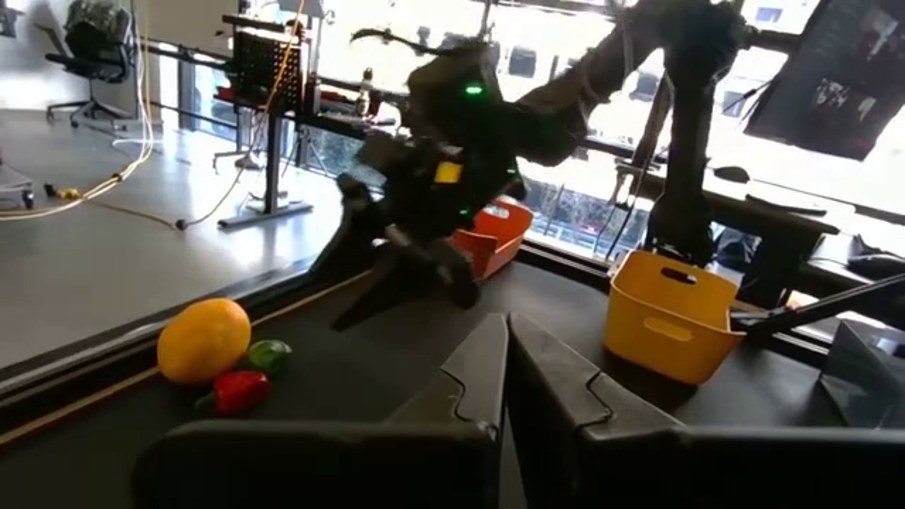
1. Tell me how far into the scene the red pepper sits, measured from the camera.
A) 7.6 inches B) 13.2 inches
B)
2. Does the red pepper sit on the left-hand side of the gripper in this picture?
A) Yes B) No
A)
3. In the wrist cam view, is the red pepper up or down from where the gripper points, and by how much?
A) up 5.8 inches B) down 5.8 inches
B)
